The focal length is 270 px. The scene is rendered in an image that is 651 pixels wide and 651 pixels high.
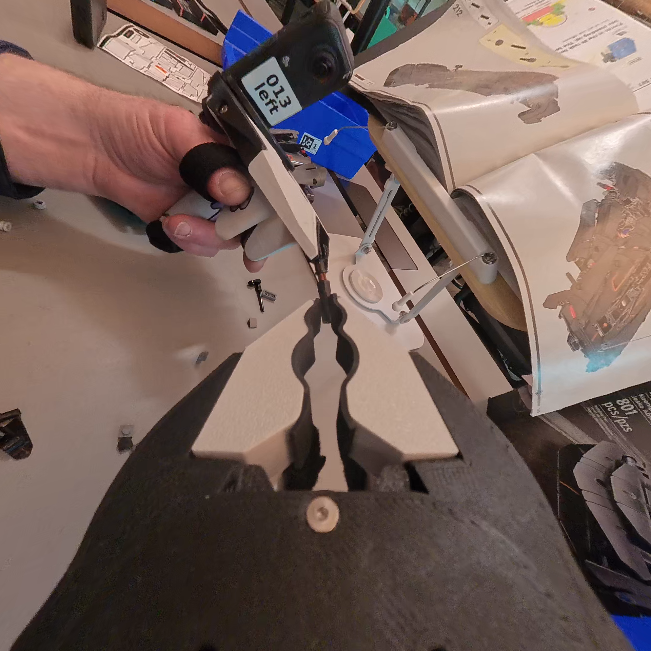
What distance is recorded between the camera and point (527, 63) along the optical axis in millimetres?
299

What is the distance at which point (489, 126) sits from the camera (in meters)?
0.26

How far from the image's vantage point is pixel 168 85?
434 millimetres

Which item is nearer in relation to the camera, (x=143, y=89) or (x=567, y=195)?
(x=567, y=195)

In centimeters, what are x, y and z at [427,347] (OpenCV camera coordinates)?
(16.6, 3.5, 44.2)

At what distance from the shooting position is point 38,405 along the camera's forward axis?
17.4 cm

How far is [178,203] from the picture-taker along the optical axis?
0.21 meters

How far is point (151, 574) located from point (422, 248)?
2305mm

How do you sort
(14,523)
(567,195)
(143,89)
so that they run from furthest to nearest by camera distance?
(143,89) → (567,195) → (14,523)

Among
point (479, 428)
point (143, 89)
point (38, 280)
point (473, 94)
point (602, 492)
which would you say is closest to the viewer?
point (479, 428)

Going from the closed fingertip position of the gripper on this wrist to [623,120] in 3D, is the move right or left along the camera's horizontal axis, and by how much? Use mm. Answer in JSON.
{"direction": "right", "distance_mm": 268}

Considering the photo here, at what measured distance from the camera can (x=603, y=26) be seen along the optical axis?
31.0cm

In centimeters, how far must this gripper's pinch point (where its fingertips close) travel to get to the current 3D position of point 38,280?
22.7

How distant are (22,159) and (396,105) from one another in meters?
0.32

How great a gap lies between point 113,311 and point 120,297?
0.01 metres

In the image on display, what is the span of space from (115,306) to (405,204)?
6.942 ft

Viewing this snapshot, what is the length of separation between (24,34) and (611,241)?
664mm

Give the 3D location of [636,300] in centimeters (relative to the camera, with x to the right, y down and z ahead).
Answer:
(25.0, -2.0, 22.0)

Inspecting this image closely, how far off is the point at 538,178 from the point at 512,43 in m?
0.22

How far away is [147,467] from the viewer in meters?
0.06

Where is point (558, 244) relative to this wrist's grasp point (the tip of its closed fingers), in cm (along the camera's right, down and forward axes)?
(18.5, -4.9, 6.5)

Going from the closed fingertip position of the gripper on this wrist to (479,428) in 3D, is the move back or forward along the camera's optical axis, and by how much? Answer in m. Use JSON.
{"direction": "back", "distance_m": 0.083}

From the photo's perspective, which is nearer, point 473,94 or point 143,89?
point 473,94

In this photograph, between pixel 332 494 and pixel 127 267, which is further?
pixel 127 267

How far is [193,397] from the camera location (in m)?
0.08

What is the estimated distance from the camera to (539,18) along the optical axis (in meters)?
0.34

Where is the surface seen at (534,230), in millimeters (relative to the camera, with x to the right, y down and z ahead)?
(169, -77, 220)
